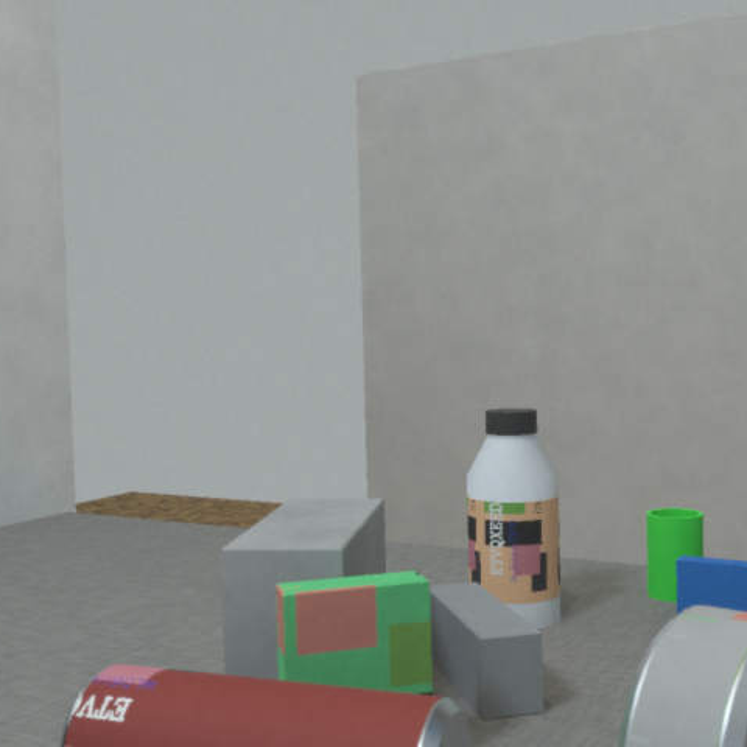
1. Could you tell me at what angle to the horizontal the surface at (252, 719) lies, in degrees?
38
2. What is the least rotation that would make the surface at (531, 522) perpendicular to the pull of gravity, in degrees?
90
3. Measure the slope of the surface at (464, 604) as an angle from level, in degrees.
0
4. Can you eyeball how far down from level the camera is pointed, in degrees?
3
